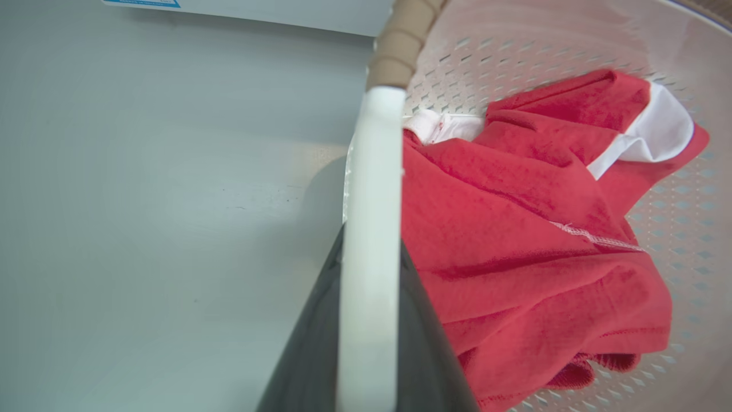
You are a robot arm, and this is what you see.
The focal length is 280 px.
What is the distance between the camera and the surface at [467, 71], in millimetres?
approximately 154 mm
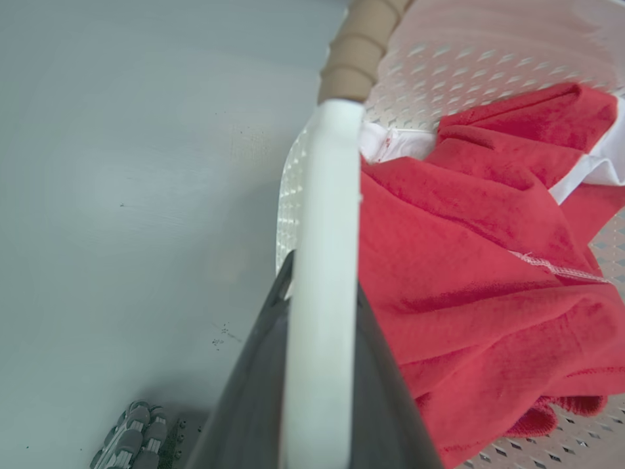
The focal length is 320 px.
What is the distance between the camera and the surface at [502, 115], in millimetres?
approximately 182 mm
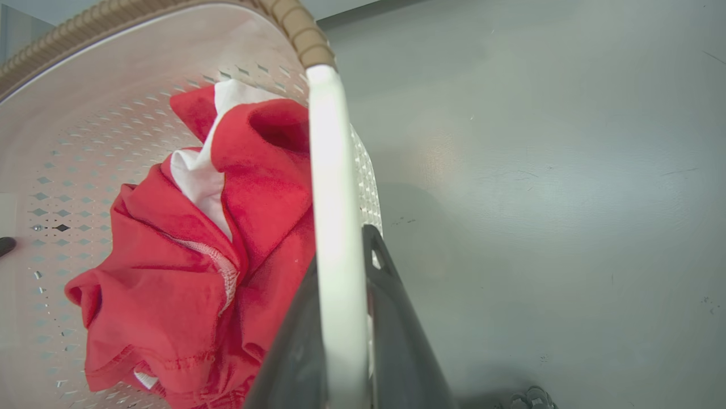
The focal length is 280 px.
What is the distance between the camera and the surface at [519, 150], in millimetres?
approximately 296 mm
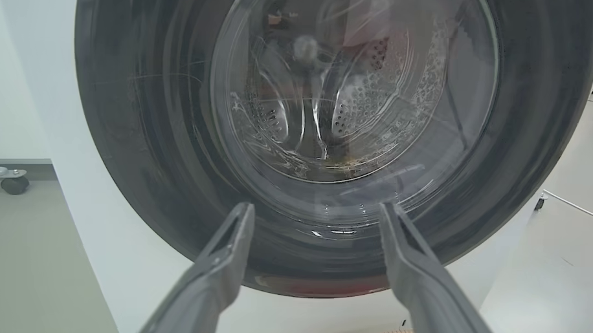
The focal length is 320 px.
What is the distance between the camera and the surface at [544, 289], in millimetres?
approximately 807 mm
